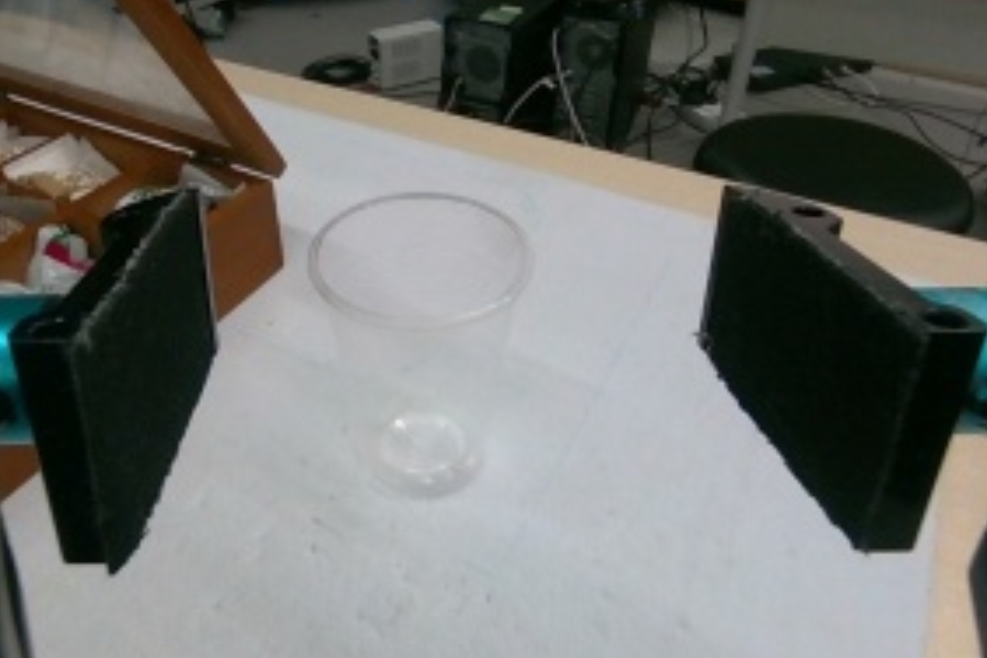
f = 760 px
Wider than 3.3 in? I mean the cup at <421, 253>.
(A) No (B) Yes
(A)

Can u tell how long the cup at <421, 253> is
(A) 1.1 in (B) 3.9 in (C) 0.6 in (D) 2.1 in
(B)

